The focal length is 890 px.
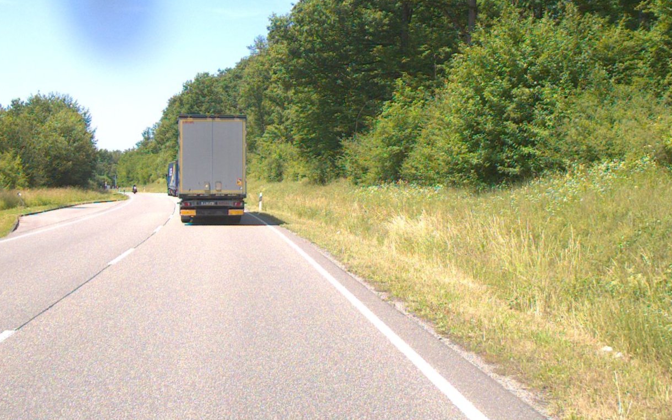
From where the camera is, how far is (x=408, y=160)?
43280mm

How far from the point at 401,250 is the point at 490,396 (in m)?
14.5

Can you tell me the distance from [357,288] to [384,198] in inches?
1008

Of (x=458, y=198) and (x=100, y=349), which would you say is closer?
(x=100, y=349)

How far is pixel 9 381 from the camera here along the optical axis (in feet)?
22.4

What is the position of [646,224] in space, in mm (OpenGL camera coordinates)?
(5361, -226, -15786)

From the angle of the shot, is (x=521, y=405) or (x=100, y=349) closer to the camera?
(x=521, y=405)

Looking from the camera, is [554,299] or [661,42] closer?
[554,299]

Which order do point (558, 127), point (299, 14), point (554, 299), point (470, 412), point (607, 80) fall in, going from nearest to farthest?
1. point (470, 412)
2. point (554, 299)
3. point (558, 127)
4. point (607, 80)
5. point (299, 14)

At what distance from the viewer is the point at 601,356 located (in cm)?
858

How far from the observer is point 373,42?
69.5 m

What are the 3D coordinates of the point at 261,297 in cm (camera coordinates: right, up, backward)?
(-103, -114, -1227)

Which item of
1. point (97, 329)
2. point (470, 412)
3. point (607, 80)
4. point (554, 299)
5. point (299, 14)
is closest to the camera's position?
point (470, 412)

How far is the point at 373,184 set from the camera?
44299 mm

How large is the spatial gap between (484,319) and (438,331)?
1066 millimetres

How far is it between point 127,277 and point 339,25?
54.7 meters

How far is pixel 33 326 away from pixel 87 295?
8.70 feet

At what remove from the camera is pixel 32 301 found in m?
11.3

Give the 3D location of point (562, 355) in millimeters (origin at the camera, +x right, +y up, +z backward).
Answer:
(2034, -1248, -8223)

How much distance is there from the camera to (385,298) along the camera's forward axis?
11939 mm

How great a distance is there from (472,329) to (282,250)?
36.3 ft

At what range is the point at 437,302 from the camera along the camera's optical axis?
38.3 feet

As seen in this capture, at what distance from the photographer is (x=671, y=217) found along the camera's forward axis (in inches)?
590
